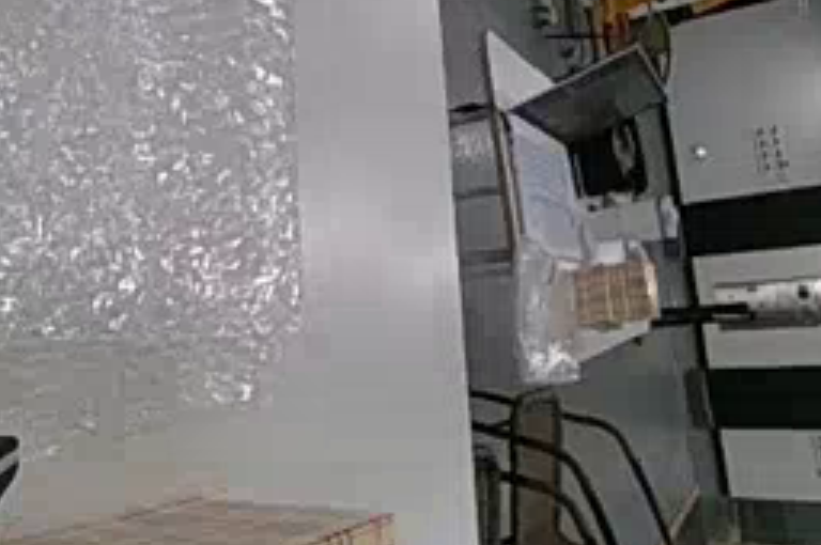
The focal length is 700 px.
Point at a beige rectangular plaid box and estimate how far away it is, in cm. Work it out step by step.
Position in the image: (194, 530)
Edges: (43, 532), (392, 532)
Span in pixels = 392 - 43 = 349 px
Real span ≈ 12.6 cm
Depth = focal length * real span / span in pixels = 700 * 12.6 / 349 = 25.3 cm
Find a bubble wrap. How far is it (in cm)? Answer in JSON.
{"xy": [62, 306], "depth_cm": 26.1}
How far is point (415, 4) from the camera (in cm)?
65.1
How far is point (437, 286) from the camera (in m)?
0.58
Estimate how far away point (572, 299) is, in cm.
124.9
